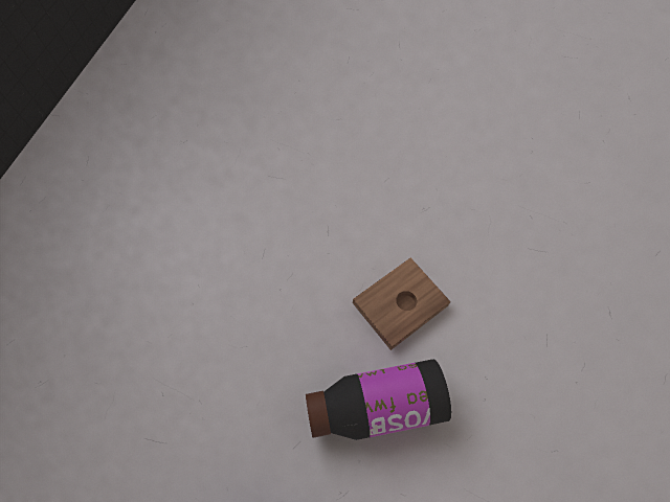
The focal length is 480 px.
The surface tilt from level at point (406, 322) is 0°.
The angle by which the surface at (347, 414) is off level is 31°.
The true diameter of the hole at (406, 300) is 17 millimeters.
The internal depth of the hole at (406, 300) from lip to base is 10 millimeters.
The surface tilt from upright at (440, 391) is 79°.
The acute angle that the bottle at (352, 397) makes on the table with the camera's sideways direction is 11°.
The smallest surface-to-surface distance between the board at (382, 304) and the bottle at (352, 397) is 19 millimeters.
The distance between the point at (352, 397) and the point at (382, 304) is 88 millimeters.
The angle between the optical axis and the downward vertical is 26°.
